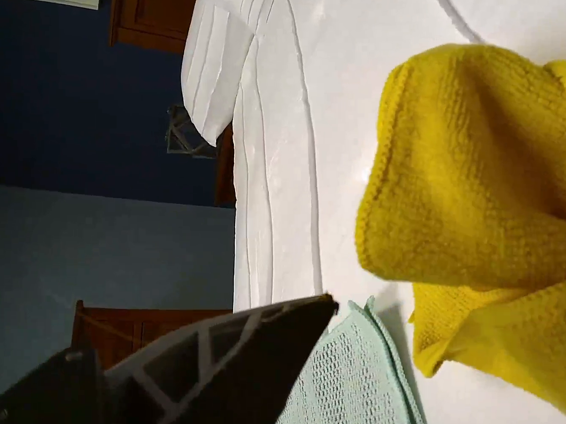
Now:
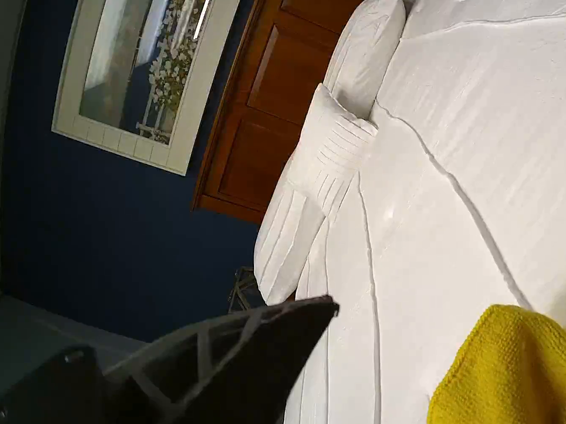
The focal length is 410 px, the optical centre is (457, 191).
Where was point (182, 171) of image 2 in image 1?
[94, 4]
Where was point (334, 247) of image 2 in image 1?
[264, 64]
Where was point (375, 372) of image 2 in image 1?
[312, 177]
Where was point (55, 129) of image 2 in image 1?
out of view
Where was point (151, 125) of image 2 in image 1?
out of view
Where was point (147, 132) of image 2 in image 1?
out of view
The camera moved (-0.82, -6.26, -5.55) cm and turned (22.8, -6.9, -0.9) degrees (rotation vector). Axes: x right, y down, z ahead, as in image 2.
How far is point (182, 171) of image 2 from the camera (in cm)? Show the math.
Same point in image 1: (94, 4)
Lens distortion: too large to triangulate
Depth by eye ≈ 203.4 cm
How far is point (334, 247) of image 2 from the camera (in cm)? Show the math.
Same point in image 1: (264, 64)
Lens distortion: too large to triangulate
Depth by eye ≈ 113.7 cm
